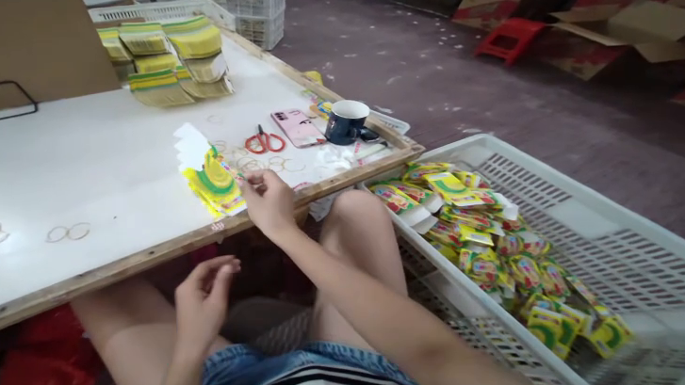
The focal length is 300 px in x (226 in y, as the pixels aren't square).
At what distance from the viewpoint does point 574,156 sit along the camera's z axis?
1.928 m

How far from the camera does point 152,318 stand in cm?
42.7

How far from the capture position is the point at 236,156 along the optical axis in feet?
1.873

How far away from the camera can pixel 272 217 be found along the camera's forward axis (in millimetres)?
370

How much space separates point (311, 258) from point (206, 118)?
0.499m

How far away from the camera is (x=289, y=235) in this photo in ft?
1.203

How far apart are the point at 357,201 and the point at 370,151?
0.618ft

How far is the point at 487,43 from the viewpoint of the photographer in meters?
2.486

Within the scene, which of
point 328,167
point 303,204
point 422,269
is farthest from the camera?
point 422,269

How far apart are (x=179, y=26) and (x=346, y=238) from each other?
64.3 cm

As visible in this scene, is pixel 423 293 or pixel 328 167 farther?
pixel 423 293

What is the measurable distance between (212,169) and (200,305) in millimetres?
227

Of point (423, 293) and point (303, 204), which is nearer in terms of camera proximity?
point (303, 204)

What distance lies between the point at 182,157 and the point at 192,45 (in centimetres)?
32.2

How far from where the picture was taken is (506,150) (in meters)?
0.836

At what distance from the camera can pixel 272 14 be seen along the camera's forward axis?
5.871ft

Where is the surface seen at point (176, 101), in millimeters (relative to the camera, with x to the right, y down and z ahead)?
(-368, -269, 593)

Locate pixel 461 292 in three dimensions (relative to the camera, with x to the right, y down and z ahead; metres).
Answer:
(0.186, 0.213, 0.589)

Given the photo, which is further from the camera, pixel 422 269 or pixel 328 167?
pixel 422 269

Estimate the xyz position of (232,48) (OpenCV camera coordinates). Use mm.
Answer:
(-336, -602, 845)

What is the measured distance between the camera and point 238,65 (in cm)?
78.8

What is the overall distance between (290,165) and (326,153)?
3.08 inches

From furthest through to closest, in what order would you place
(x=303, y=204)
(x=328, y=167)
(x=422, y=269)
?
1. (x=422, y=269)
2. (x=328, y=167)
3. (x=303, y=204)
